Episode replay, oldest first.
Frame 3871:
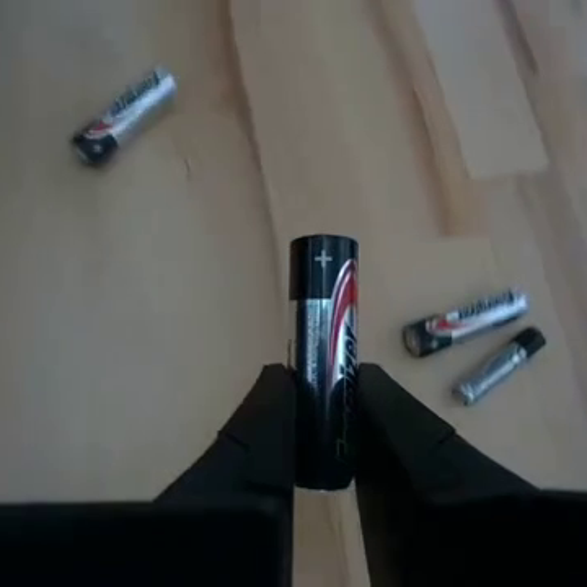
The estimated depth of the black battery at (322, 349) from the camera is 9.4 centimeters.
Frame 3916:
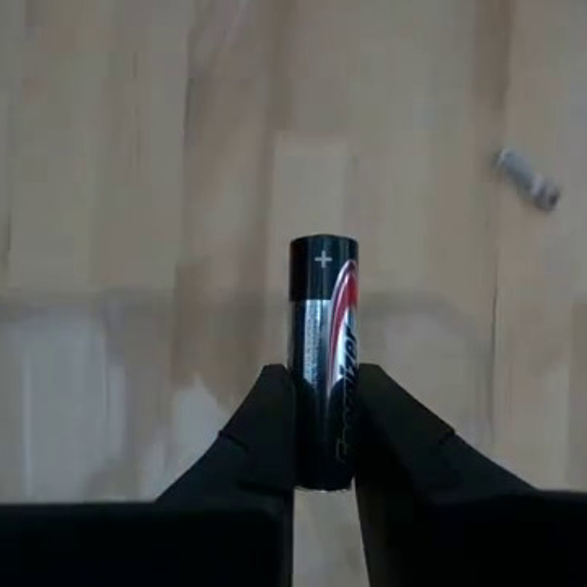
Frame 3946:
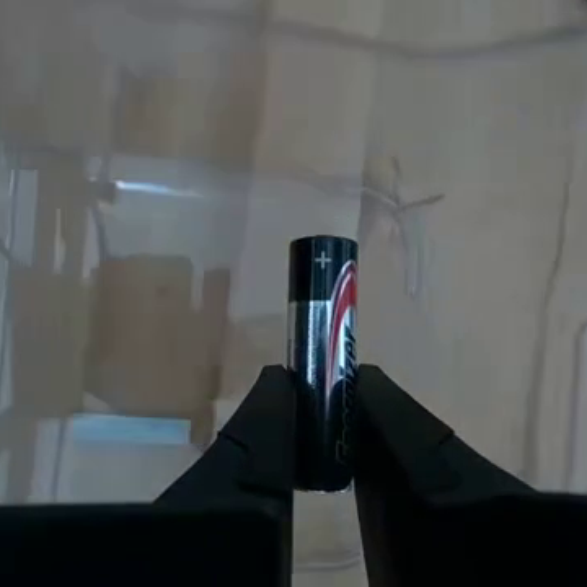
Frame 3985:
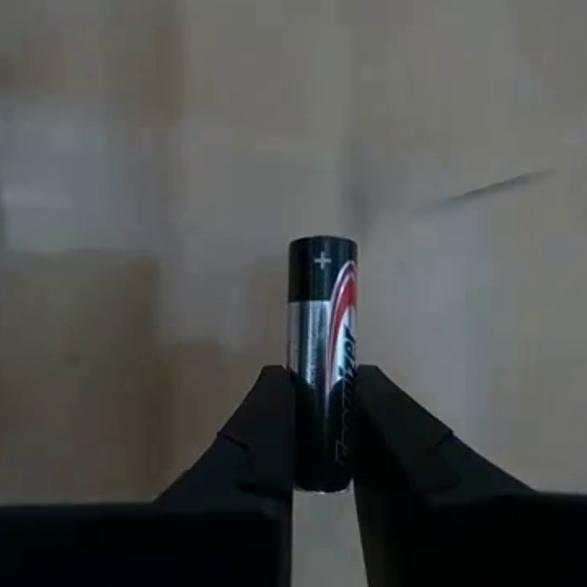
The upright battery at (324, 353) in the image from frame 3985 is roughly 1.3 centimeters across.
